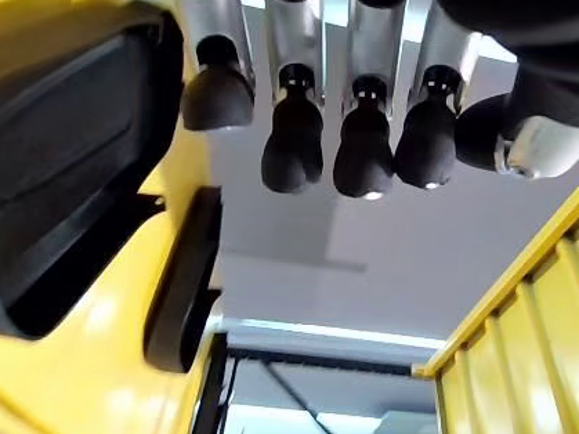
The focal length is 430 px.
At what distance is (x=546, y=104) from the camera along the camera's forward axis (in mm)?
82

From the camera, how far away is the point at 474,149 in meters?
0.114

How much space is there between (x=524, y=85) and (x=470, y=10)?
0.101 ft

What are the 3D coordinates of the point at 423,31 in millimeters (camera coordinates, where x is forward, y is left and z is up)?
(111, -35, 49)

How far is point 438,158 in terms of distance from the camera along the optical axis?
116mm

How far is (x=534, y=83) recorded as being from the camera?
0.267 ft

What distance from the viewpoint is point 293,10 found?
0.115 m

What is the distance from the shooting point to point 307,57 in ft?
0.411

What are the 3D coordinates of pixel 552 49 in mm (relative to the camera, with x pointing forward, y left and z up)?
(61, -39, 25)

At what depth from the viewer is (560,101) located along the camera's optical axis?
0.079 m

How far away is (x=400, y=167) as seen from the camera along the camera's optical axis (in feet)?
0.404

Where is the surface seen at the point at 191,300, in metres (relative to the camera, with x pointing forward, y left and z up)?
(0.599, 0.130, -0.114)

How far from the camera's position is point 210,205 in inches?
28.80
